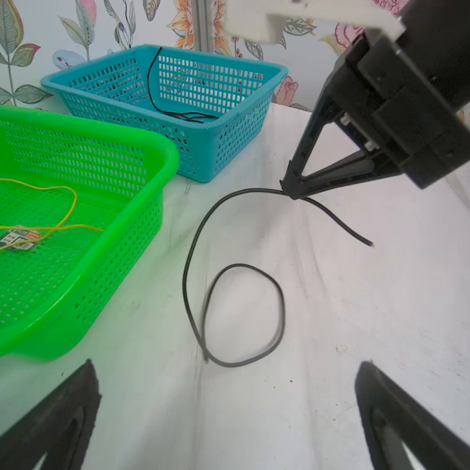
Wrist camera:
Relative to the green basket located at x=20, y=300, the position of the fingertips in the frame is lower.
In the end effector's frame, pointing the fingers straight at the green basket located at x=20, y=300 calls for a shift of 212 mm to the left and 96 mm down.
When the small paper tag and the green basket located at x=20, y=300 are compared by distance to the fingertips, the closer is the green basket.
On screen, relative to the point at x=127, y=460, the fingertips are higher.
